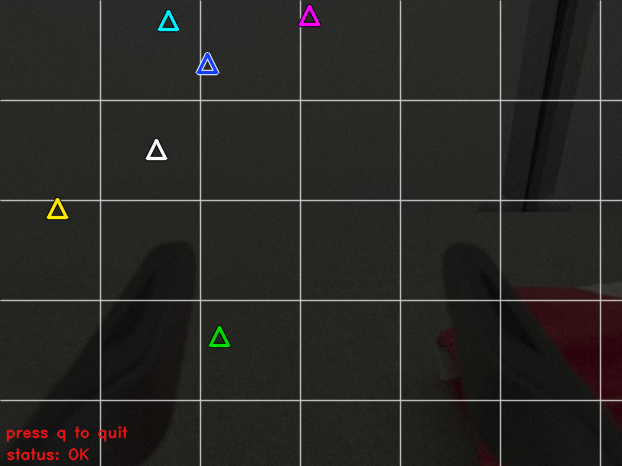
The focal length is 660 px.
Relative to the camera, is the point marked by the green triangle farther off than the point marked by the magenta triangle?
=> no
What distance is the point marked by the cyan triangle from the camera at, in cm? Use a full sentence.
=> Judging by eye, the point marked by the cyan triangle is 66.1 cm from the camera.
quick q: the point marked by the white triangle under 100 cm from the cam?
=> yes
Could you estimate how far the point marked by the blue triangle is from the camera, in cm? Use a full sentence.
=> The range from the camera to the point marked by the blue triangle is 68.3 cm.
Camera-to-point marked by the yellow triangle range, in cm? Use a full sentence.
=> In this image, the depth of the point marked by the yellow triangle is roughly 75.7 cm.
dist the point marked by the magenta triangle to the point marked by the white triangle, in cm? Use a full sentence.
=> As the crow flies, the point marked by the magenta triangle to the point marked by the white triangle is 22.4 cm.
